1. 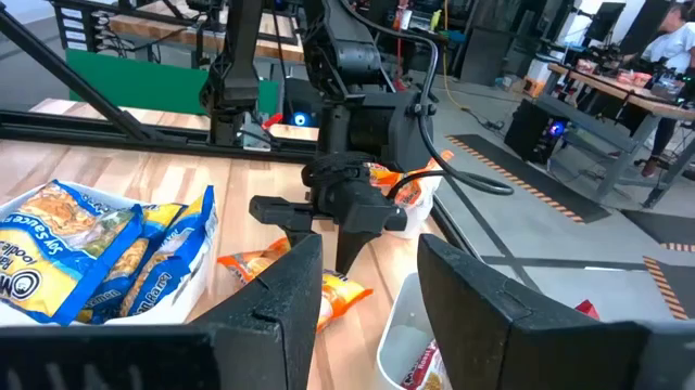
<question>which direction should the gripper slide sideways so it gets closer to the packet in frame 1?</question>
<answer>Left.</answer>
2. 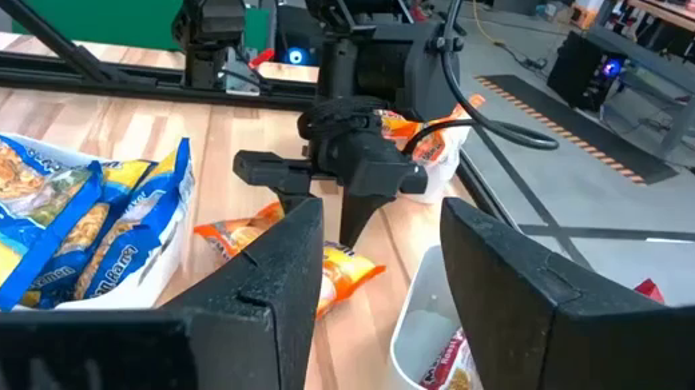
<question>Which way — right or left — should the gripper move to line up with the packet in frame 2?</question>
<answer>Left.</answer>
